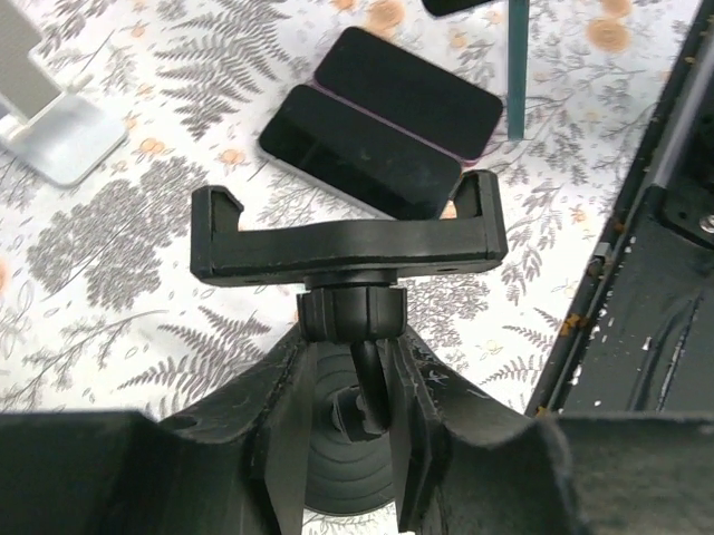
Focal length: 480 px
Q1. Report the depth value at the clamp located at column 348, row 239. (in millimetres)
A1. The camera is 108 millimetres from the clamp located at column 348, row 239.

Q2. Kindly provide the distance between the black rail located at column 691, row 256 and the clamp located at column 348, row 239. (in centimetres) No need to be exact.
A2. Close to 36 centimetres.

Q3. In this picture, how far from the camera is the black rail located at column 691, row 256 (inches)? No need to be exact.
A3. 14 inches, roughly.

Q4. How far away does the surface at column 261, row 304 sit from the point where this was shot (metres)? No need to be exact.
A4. It's 0.32 metres away.

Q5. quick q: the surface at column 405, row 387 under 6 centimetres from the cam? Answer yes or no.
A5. No

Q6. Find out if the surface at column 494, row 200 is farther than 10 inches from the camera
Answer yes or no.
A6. No

